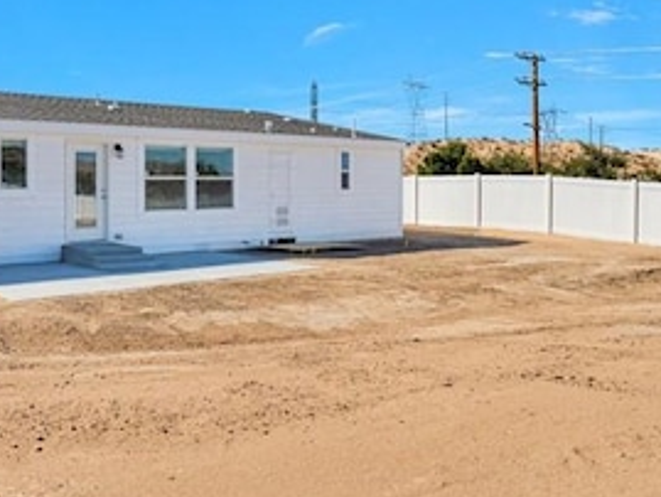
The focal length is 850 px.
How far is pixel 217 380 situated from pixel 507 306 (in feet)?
20.9

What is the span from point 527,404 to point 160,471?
10.2 feet

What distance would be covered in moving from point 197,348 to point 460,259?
33.6 ft

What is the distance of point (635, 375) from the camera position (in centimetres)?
831

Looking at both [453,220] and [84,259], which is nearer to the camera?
[84,259]

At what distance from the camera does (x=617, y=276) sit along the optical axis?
16731 mm

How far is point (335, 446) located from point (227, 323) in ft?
16.5

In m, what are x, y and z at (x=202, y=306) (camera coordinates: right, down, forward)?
(-1.76, 0.78, 11.56)

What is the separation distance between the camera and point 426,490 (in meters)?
4.94

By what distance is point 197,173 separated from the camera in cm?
1819

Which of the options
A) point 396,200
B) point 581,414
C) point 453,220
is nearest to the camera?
point 581,414

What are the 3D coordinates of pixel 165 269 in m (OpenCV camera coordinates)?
(-2.96, 0.38, 15.06)

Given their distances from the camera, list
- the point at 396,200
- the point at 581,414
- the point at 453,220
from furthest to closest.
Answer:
1. the point at 453,220
2. the point at 396,200
3. the point at 581,414

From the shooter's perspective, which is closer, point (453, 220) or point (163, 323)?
point (163, 323)

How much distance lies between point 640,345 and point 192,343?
4.85 m

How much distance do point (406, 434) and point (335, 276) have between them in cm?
897

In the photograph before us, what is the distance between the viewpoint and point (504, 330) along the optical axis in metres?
10.7

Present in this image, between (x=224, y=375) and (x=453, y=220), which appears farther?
(x=453, y=220)

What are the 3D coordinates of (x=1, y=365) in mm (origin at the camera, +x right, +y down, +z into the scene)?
(-3139, 1123, 7870)

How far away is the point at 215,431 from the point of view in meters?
5.86

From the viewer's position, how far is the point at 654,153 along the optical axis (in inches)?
2948

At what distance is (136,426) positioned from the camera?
19.5 feet

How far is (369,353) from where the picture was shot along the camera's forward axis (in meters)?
8.92
